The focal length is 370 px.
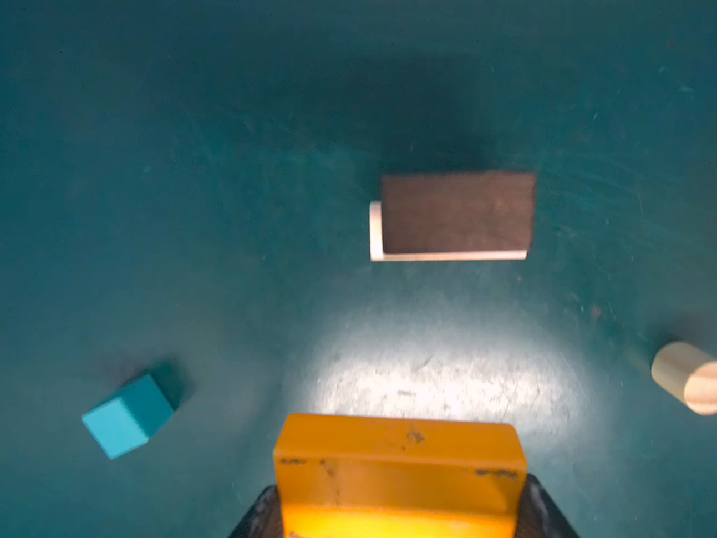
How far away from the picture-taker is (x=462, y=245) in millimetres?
144

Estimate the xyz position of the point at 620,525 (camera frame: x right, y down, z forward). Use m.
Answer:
(0.192, 0.174, 0.249)

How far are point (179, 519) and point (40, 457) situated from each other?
0.344 ft

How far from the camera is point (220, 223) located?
0.756 feet

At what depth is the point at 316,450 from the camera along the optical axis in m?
0.09

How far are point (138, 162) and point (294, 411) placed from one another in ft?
0.55

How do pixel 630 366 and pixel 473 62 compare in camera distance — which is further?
pixel 630 366

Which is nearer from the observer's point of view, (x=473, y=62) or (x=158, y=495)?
(x=473, y=62)

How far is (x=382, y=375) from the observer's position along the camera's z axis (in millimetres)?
242

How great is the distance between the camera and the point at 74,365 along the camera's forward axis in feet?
0.86

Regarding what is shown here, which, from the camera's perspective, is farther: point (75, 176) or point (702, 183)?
point (75, 176)

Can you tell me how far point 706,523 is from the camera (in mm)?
241

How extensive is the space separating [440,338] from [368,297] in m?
0.05

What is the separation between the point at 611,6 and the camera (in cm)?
18.5

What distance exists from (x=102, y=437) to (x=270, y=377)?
0.330 feet

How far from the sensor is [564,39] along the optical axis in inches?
7.48

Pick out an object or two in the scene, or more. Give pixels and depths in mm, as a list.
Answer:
- orange brick (398, 452): 86 mm

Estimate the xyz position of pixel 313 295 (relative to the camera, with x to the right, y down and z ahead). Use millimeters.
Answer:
(-27, 17, 235)
